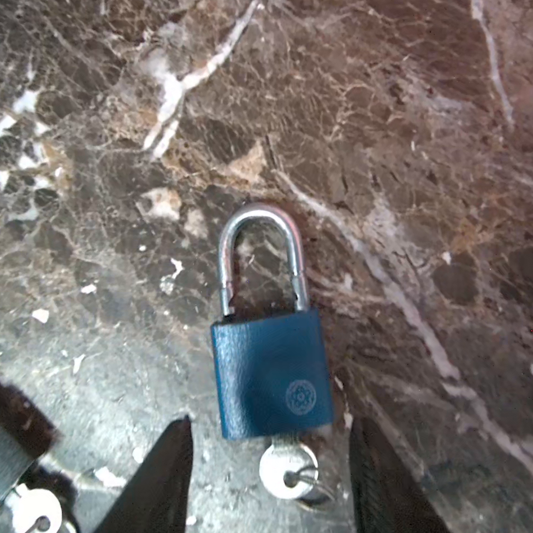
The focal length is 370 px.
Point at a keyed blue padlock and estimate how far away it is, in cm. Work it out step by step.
Pixel: (270, 378)
Endpoints: (211, 326), (317, 313)
Size in pixels = sqrt((317 - 211)**2 + (326 - 313)**2) = 107 px
Physical size ~ 3.6 cm
Depth = focal length * physical size / size in pixels = 370 * 3.6 / 107 = 12.4 cm
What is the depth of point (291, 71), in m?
0.141
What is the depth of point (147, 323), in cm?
13.6
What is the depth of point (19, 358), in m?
0.137
